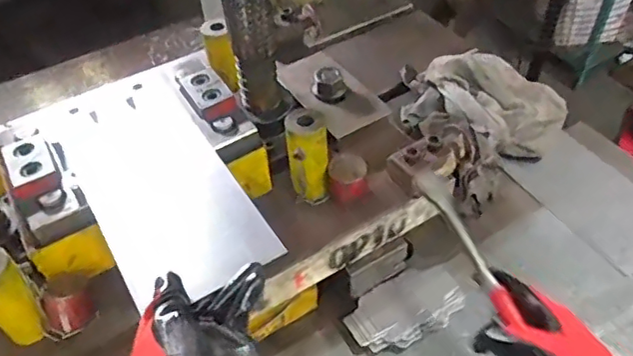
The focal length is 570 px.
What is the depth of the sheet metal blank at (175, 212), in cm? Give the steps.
Edges: (121, 98), (217, 288)
True size ~ 19.4 cm
Size in pixels = sqrt((217 - 121)**2 + (288 - 98)**2) = 213 px
Depth = focal length * true size / size in pixels = 570 * 19.4 / 213 = 51.9 cm
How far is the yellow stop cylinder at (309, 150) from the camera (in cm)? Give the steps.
Edges: (304, 108), (311, 204)
True size ~ 9.8 cm
Size in pixels = sqrt((311 - 304)**2 + (204 - 108)**2) = 96 px
Depth = focal length * true size / size in pixels = 570 * 9.8 / 96 = 58.2 cm
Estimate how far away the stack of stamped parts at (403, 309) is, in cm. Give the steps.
Edges: (353, 338), (456, 281)
True size ~ 13.1 cm
Size in pixels = sqrt((456 - 353)**2 + (338 - 281)**2) = 118 px
Depth = focal length * true size / size in pixels = 570 * 13.1 / 118 = 63.3 cm
